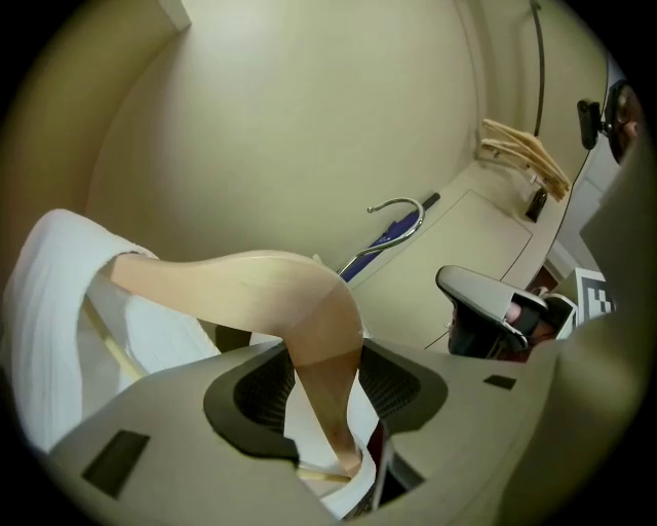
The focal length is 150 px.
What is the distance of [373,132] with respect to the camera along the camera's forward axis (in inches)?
13.19

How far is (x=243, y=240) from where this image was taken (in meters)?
0.408

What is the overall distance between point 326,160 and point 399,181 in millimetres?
293

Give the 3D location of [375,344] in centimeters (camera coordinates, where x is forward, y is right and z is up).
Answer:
(8.1, 2.9, -4.9)

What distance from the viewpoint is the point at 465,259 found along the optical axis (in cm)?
47.2

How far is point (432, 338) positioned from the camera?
443mm

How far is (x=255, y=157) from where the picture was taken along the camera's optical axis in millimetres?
284

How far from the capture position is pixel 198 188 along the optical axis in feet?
0.887

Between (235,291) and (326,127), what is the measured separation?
0.395m

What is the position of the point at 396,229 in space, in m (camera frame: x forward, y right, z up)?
(0.589, 0.290, 0.125)

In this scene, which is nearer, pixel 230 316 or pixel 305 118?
pixel 230 316

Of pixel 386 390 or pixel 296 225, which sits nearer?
pixel 386 390

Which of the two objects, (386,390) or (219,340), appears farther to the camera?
(219,340)

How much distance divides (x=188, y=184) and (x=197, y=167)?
4.3 centimetres

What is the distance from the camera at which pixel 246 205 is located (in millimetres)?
349

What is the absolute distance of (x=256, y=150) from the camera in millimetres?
275

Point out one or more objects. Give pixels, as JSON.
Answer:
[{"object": "pale wooden hanger", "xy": [258, 283]}]

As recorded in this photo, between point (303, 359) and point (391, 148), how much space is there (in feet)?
1.780
